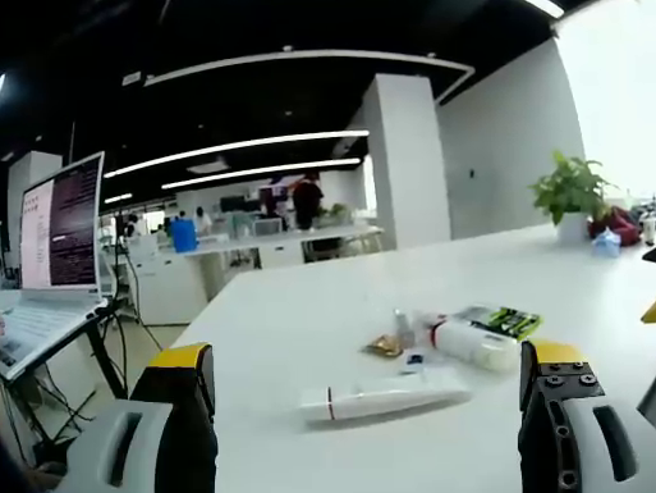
Input: Depth of the white bottle @ x=476, y=343 from the viewer?
A) 0.29 meters B) 0.15 meters
Output: A
Input: Is the potted plant @ x=569, y=191 located more distant from the camera compared to the green-and-black packet @ x=507, y=322?
A) Yes B) No
Output: A
Input: Which one is closer up, the long white tube @ x=382, y=396 or the white table @ x=307, y=300?
A) the white table B) the long white tube
Output: B
Input: Give the depth of point x=414, y=73 relative to the camera.
A) 11.72 meters B) 5.69 meters C) 24.16 meters D) 2.76 meters
Output: D
Input: is point x=258, y=436 behind point x=489, y=132 depth-wise
A) No B) Yes
Output: A
Input: how far away is point x=444, y=229 from the camera in this shot
A) 5.08 meters B) 2.96 meters C) 14.90 meters D) 8.70 meters
Output: B
